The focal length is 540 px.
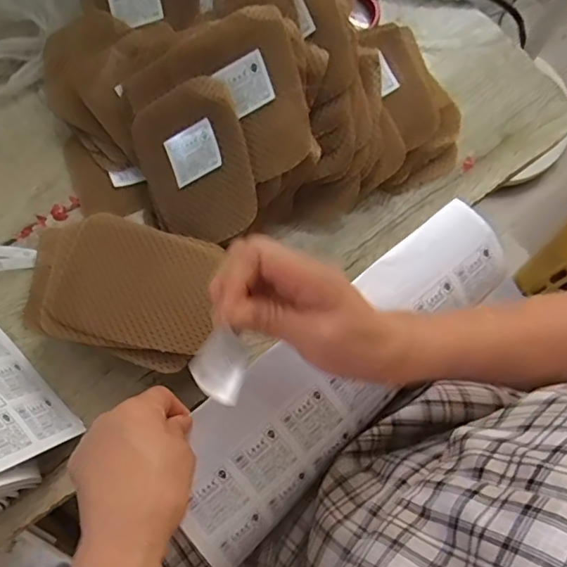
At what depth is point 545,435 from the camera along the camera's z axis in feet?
0.909

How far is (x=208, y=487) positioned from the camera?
14.23 inches

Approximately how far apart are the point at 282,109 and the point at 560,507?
334 millimetres

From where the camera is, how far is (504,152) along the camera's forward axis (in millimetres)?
576

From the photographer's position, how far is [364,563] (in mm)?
268

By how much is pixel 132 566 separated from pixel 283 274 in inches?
7.05

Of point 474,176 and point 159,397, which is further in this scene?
point 474,176

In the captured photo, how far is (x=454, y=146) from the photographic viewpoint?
22.02 inches

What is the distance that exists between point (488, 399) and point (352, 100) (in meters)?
0.267

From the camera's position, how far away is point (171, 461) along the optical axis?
29.7 cm

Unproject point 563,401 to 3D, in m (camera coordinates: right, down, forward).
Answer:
(0.144, 0.064, 0.304)

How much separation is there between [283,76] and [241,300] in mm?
212

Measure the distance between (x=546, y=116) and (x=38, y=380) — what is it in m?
0.542

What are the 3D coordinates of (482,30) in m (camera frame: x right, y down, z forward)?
(0.193, -0.248, 0.618)

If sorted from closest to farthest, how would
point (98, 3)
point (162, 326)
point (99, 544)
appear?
1. point (99, 544)
2. point (162, 326)
3. point (98, 3)

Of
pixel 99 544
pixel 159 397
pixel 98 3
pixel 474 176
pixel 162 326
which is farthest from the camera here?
pixel 474 176

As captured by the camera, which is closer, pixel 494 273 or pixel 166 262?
pixel 166 262

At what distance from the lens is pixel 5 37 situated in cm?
51.9

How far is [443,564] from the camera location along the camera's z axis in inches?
9.62

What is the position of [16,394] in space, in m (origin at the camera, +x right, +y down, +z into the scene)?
(-0.206, 0.085, 0.388)

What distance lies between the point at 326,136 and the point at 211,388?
26.3 cm

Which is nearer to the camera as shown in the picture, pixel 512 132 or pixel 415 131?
pixel 415 131

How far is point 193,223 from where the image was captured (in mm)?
467
